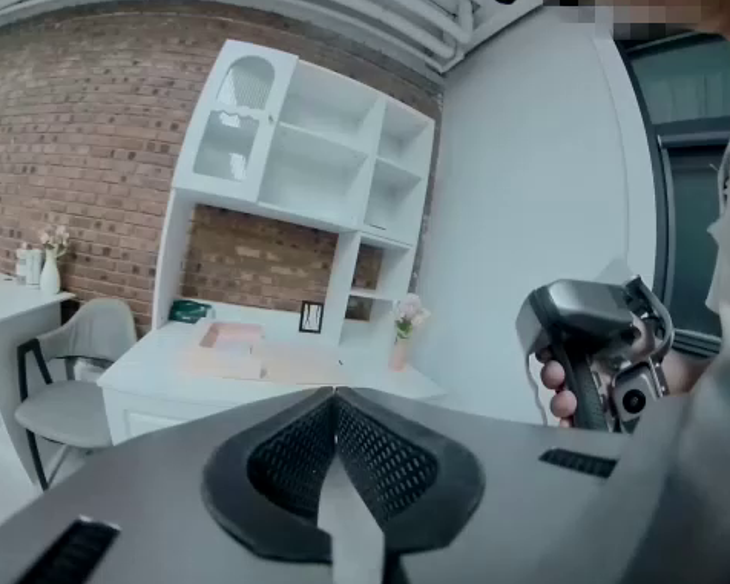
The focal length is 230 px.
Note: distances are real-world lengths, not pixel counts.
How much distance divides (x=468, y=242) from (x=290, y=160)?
1008 millimetres

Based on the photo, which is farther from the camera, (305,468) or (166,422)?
(166,422)

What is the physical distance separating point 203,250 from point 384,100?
1.092 m

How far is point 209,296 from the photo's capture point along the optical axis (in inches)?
37.52

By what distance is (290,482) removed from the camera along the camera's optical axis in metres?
0.073

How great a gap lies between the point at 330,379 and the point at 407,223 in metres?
0.783

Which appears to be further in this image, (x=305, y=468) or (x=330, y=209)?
(x=330, y=209)

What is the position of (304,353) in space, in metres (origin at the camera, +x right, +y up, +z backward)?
(-0.226, -0.236, -0.847)

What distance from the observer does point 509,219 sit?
1009mm

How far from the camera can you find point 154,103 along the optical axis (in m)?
0.629

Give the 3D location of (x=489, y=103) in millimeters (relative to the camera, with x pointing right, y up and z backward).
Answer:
(780, 1093, -1063)

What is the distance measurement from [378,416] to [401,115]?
1271mm

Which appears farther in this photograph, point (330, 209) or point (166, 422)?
point (330, 209)

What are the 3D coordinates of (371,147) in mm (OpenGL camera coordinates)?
(42, 611, -881)

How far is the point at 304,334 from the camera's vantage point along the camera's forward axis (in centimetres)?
107.7

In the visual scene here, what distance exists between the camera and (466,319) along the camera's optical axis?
3.854 ft

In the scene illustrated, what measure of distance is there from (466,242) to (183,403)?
1.360m

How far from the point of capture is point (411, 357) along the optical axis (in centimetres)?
146.6

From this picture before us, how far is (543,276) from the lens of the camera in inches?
34.22

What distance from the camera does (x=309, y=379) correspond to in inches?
26.06

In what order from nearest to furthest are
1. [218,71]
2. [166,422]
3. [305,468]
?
[305,468] → [166,422] → [218,71]

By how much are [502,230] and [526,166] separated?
0.339 meters

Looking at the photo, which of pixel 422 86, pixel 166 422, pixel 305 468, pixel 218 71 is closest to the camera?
pixel 305 468
